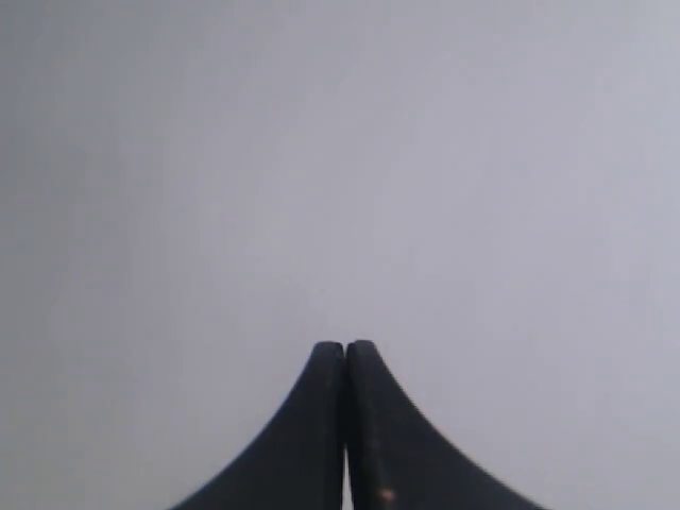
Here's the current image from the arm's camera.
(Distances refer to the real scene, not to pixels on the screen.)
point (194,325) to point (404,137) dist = 12.6 inches
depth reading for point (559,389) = 21.5 inches
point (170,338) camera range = 24.2 inches
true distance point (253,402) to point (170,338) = 4.8 inches
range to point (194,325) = 24.0 inches
